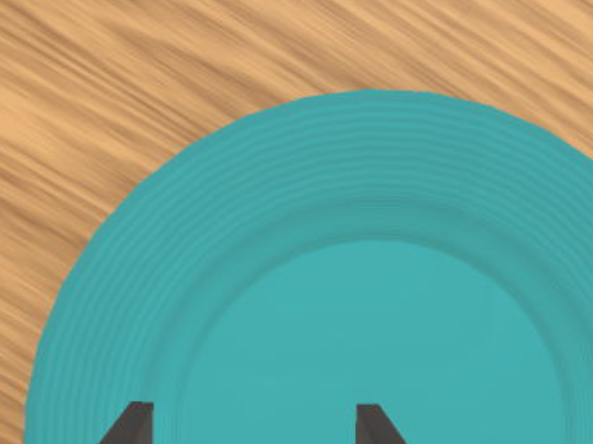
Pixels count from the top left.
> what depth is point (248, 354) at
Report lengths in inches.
6.8
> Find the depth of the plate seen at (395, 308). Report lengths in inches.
6.9
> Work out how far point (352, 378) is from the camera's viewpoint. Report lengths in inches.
6.9
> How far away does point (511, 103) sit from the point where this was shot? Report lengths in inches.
7.1
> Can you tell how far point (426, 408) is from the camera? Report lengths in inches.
7.0
